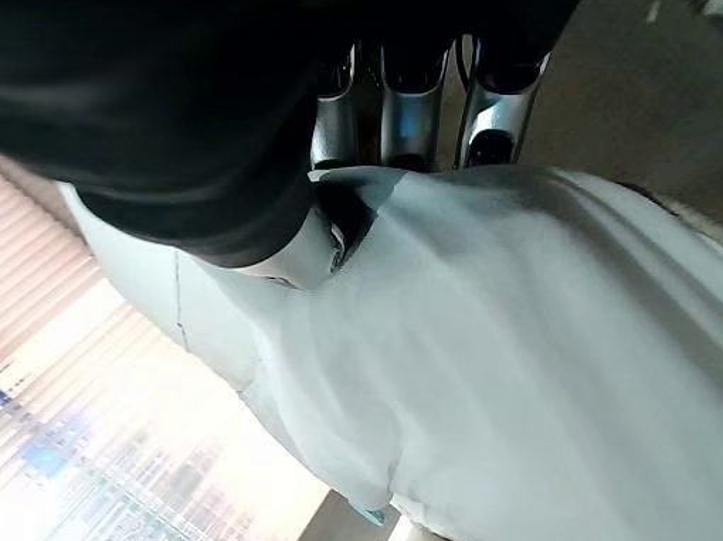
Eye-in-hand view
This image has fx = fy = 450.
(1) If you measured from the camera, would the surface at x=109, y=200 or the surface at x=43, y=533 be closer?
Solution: The surface at x=109, y=200.
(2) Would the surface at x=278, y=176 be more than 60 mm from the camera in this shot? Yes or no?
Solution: Yes.
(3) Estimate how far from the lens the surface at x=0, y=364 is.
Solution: About 1026 mm.
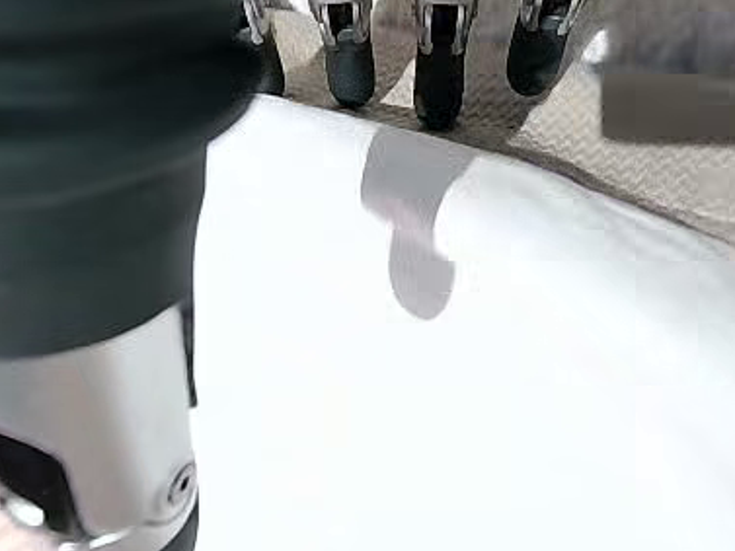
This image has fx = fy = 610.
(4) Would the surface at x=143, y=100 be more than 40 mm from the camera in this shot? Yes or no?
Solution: Yes.
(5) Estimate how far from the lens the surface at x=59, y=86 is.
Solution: About 65 mm.
